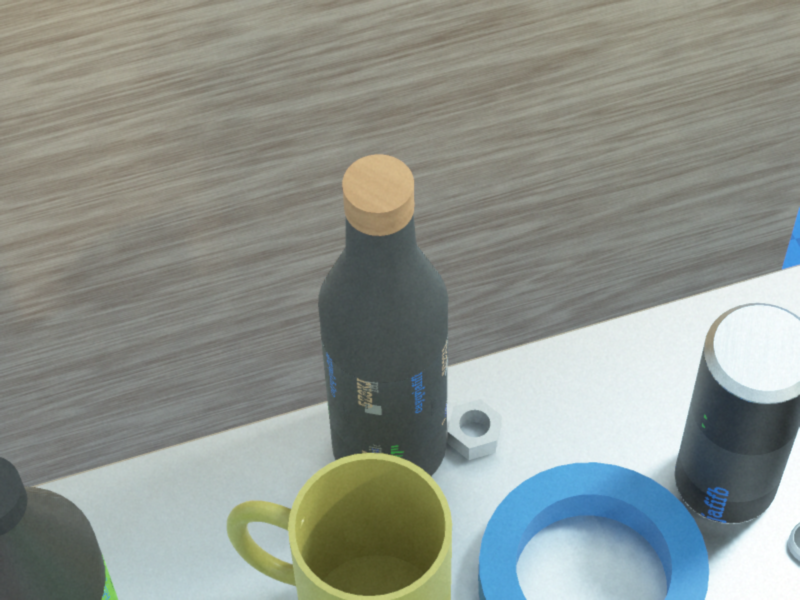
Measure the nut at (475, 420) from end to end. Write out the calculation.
Actual size ≈ 3.2 cm
Endpoints: (468, 459), (480, 399)
Apparent size = sqrt((480 - 468)^2 + (459 - 399)^2) = 61 px
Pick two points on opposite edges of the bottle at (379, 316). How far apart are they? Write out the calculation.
Actual size ≈ 5.8 cm
Endpoints: (319, 316), (447, 316)
Apparent size = 447 - 319 = 128 px
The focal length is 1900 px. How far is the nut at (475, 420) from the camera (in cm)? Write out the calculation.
Depth = focal length * actual size / apparent size = 1900 * 3.2 / 61 = 99.7 cm
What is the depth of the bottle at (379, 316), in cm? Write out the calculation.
Depth = focal length * actual size / apparent size = 1900 * 5.8 / 128 = 86.1 cm
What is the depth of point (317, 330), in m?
1.38
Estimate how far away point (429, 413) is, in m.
0.92
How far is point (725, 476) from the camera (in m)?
0.92
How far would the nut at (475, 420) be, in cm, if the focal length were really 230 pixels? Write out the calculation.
Depth = focal length * actual size / apparent size = 230 * 3.2 / 61 = 12.1 cm
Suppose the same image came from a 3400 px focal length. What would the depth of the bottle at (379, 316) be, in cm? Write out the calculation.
Depth = focal length * actual size / apparent size = 3400 * 5.8 / 128 = 154.1 cm
